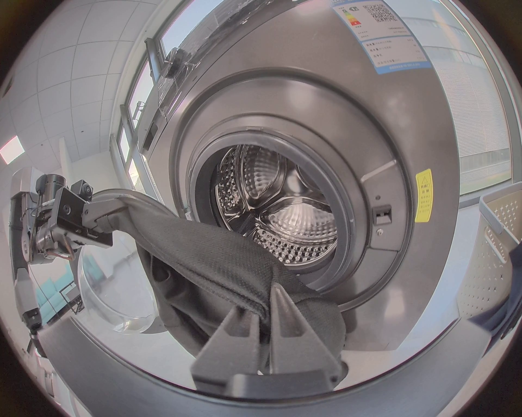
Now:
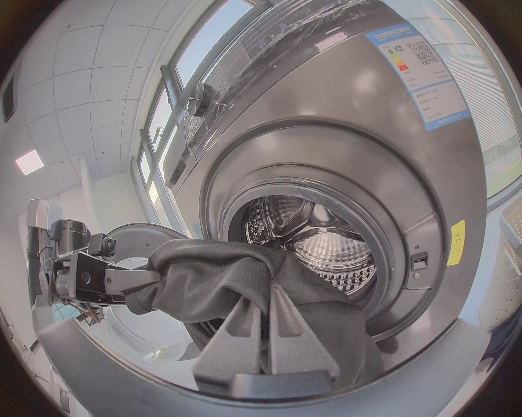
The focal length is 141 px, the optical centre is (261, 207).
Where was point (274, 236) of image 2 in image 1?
[249, 208]
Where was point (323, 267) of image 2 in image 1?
[296, 240]
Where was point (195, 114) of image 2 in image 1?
[167, 75]
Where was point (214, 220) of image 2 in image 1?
[183, 181]
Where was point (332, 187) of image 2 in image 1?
[289, 134]
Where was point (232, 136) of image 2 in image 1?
[199, 92]
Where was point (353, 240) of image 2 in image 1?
[326, 213]
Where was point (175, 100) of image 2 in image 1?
[158, 73]
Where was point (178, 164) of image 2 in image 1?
[151, 127]
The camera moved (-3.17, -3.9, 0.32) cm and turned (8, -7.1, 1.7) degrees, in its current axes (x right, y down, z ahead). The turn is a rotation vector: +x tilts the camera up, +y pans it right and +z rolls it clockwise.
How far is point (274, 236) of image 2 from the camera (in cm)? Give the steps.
Match in image 1: (249, 208)
Lens distortion: small
With the camera's turn undone = (249, 208) rotated by (-8, 7.1, -1.7) degrees = (267, 228)
Shift in y = 228 − 236 = -8 px, too small to triangulate
Depth by eye ≈ 61.3 cm
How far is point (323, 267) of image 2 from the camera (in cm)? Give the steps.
Match in image 1: (296, 240)
Lens distortion: too large to triangulate
Depth by eye ≈ 48.5 cm
